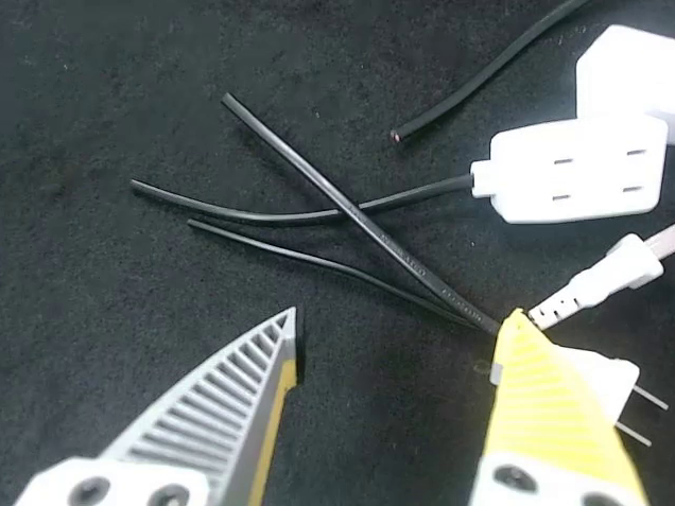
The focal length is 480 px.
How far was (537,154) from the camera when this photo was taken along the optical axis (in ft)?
0.507

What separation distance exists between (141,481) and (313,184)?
12.1 centimetres

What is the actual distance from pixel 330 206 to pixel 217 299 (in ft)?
0.174

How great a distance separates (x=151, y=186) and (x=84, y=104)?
0.048 meters

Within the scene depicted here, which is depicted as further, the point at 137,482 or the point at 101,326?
the point at 101,326

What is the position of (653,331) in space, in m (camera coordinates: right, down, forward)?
(0.104, 0.026, 0.163)

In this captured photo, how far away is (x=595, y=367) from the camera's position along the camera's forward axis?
148mm

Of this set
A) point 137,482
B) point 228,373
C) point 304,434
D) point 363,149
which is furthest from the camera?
point 363,149

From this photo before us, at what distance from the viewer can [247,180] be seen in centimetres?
18.2

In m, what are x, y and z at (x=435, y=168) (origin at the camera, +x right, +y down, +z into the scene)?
(0.037, -0.032, 0.180)

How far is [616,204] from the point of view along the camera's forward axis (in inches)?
6.13

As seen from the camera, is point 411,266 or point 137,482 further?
point 411,266

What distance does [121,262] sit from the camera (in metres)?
0.176

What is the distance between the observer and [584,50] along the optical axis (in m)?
0.191

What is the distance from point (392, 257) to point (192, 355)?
7.7 centimetres

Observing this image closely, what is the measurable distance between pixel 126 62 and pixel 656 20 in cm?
21.5

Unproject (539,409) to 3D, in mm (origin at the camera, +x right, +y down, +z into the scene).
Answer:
(40, 31, 97)

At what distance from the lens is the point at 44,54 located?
20.0cm

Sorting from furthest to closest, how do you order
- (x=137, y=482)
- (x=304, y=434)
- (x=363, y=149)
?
(x=363, y=149) > (x=304, y=434) > (x=137, y=482)

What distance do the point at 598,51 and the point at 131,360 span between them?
0.193 metres

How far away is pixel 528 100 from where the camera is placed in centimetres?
18.6

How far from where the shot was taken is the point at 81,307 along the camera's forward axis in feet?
0.565

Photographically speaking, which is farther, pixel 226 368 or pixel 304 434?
pixel 304 434
